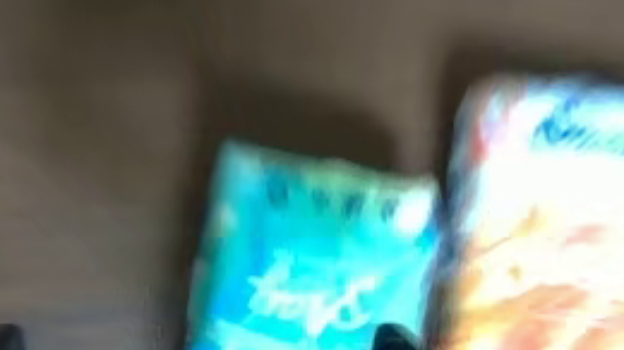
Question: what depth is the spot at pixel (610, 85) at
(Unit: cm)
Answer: 21.9

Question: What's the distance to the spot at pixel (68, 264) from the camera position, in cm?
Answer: 20.0

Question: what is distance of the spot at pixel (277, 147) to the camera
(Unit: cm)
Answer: 20.7

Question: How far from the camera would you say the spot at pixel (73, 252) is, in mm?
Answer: 200

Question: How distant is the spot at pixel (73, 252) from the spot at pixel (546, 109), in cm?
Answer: 12.1

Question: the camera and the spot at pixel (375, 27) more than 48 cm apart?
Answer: no

